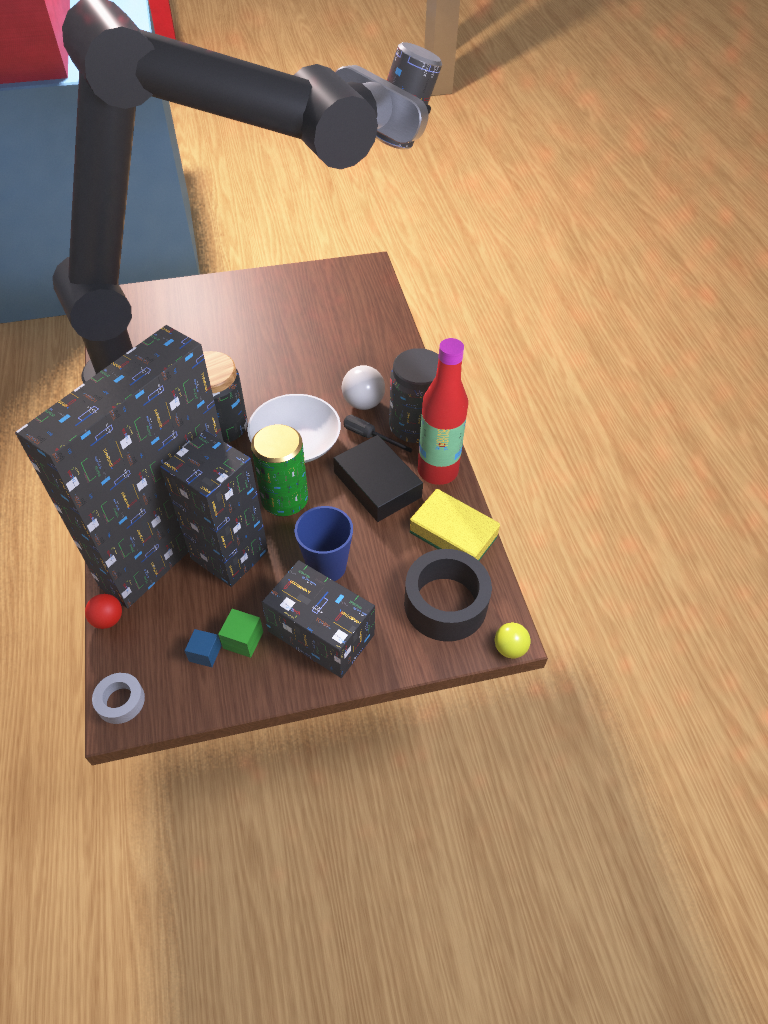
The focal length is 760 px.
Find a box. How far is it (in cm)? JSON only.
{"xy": [378, 478], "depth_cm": 105.5}
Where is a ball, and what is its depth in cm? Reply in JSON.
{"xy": [363, 387], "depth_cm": 113.0}
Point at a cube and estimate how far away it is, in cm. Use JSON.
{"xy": [203, 648], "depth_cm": 90.1}
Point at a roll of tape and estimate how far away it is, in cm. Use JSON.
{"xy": [123, 710], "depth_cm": 86.5}
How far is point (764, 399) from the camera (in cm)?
208.3
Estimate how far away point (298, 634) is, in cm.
89.4
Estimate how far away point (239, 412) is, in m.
1.105
